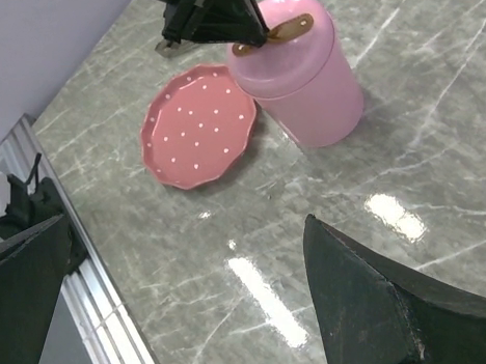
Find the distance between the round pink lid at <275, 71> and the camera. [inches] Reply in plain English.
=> As far as I can tell, the round pink lid at <275, 71> is 14.9 inches from the camera.
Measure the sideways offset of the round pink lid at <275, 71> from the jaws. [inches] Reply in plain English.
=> Centering the tool tip on the round pink lid at <275, 71> calls for a sideways translation of 2.9 inches right.
